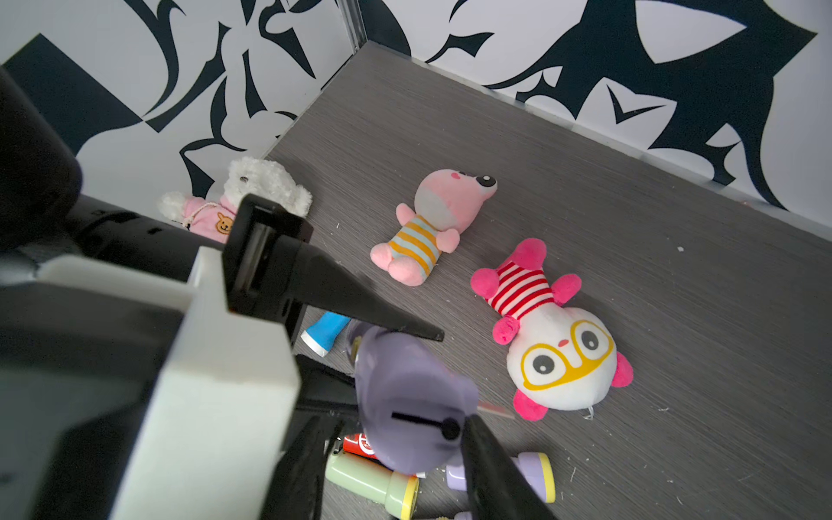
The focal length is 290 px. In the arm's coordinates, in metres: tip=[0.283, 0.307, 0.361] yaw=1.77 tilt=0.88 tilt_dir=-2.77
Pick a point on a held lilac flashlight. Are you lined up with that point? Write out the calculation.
Held lilac flashlight: at (405, 395)
Going straight down, the gripper lands at: (402, 428)
Offset right in the picture ≈ 0.001 m
Offset up in the picture ≈ 0.009 m
Picture right, in the arm's axes = (cos(yaw), sin(yaw)) = (cos(1.77), sin(1.77)) = (-0.198, 0.980)
Picture up, in the arm's axes = (-sin(yaw), cos(yaw)) = (-0.980, -0.198)
Move = offset right × picture right + offset up × picture up = 0.001 × (-0.198, 0.980) + 0.009 × (-0.980, -0.198) = (-0.009, -0.001) m
Goal = tip + move = (0.283, 0.307) + (-0.009, -0.001) = (0.274, 0.306) m
Distance to move = √((-0.009)² + (-0.001)²) = 0.009 m
Lined up (within 0.02 m)? 0.009 < 0.02, so yes
